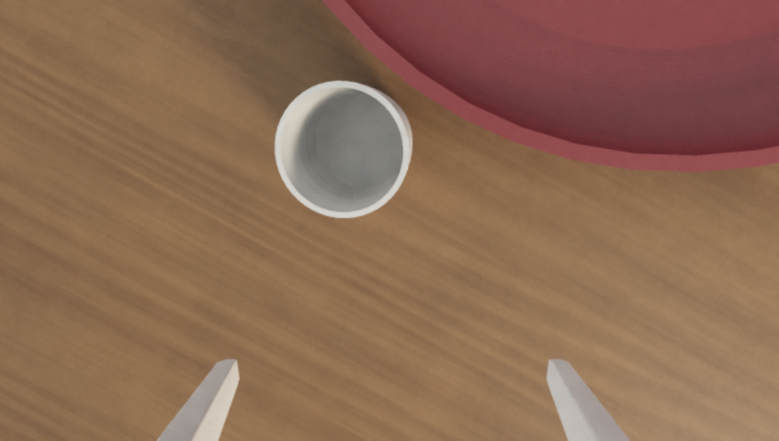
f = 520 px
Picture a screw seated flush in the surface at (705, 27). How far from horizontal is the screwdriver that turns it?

~90 degrees

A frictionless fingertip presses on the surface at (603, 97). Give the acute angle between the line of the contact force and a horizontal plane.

~66 degrees

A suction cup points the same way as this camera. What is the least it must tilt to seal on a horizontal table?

~15 degrees

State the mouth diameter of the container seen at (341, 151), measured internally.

~34 millimeters

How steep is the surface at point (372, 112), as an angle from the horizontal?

~0 degrees

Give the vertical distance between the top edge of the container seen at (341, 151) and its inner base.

~34 millimeters

